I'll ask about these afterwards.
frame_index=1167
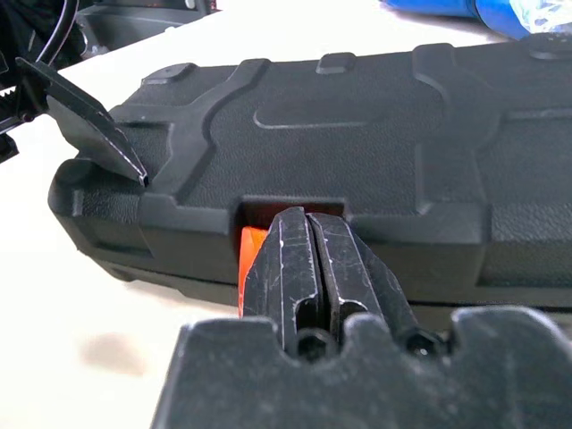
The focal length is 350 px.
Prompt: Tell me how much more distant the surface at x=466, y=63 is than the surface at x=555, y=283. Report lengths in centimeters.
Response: 5.6 centimeters

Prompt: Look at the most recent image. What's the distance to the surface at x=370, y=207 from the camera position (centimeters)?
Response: 10.9 centimeters

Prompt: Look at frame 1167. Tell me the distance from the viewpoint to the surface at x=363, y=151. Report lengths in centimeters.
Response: 12.9 centimeters

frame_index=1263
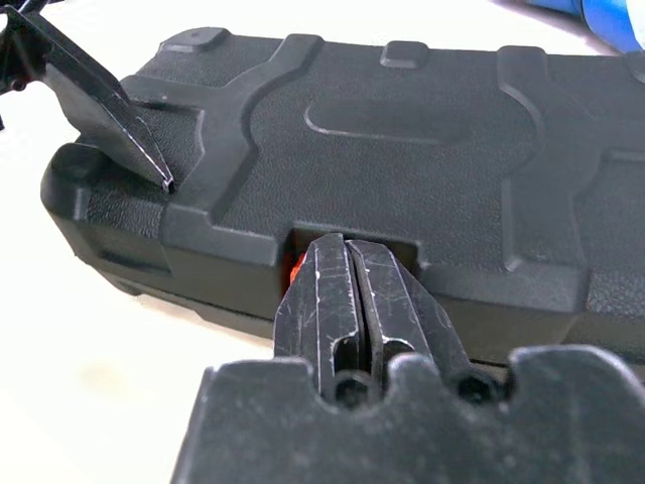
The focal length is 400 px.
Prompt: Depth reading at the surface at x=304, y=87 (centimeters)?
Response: 16.2 centimeters

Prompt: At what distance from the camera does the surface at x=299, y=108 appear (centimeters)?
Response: 15.3 centimeters

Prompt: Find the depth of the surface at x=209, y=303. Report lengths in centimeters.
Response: 14.3 centimeters

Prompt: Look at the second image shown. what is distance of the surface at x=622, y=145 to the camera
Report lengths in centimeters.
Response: 13.1 centimeters

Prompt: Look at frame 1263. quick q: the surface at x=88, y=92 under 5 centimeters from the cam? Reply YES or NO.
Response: NO

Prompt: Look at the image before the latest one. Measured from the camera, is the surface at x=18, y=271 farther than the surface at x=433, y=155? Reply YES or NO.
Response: YES

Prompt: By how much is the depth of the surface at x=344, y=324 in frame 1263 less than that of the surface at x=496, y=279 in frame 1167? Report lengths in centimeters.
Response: 4.1 centimeters

